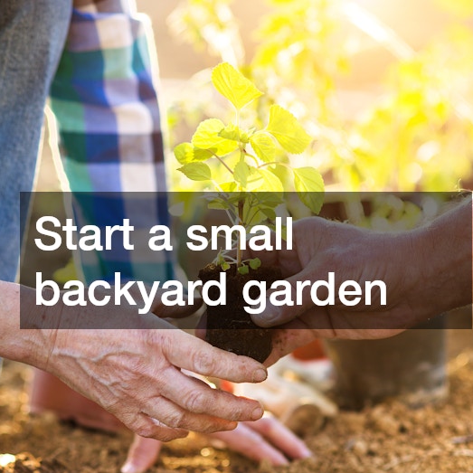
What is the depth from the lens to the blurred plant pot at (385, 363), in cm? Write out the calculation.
Edge pixels: (333, 378), (445, 364)
True span across the line of sight ≈ 32.3 cm
Apparent span = sqrt((445 - 333)^2 + (378 - 364)^2) = 113 px
Focal length ≈ 720 px
Distance = focal length * true span / apparent span = 720 * 32.3 / 113 = 205.8 cm
